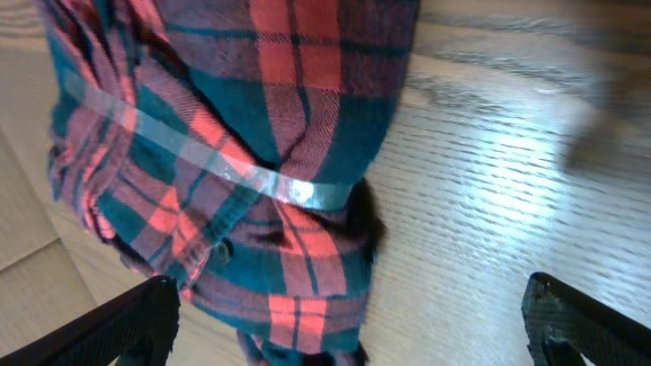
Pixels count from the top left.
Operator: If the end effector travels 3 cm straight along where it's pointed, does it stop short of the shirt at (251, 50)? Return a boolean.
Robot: True
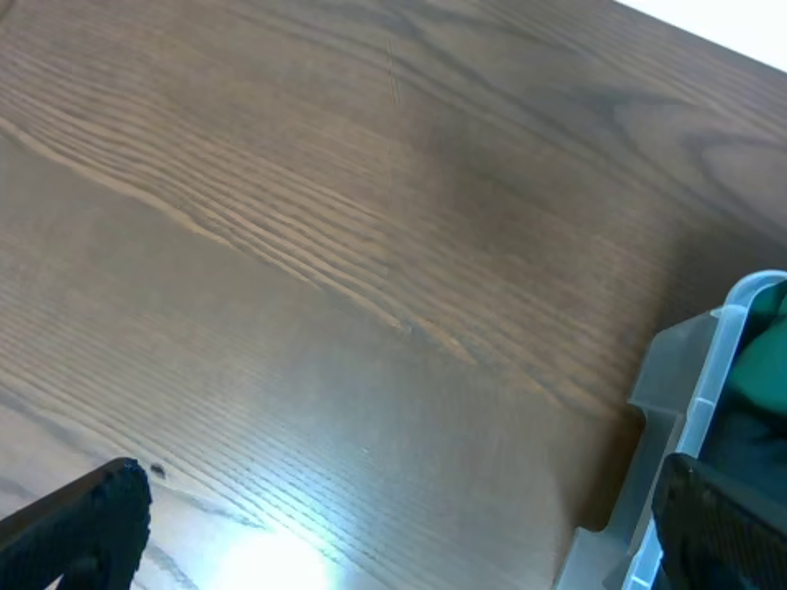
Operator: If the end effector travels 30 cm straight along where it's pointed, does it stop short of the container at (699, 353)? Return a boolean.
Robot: False
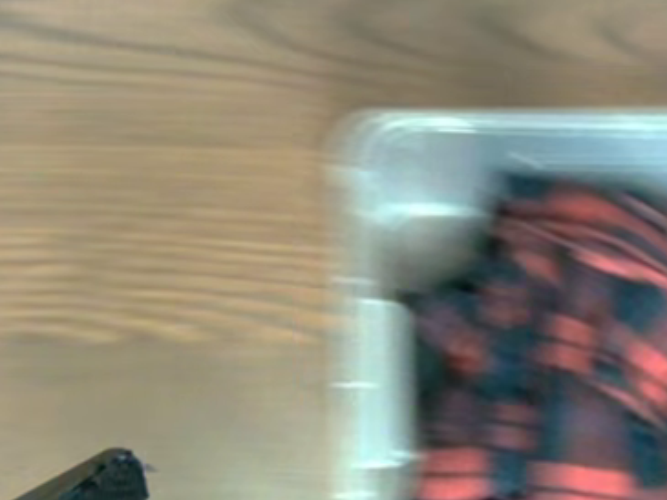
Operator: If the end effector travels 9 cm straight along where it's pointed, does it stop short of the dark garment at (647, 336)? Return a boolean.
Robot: True
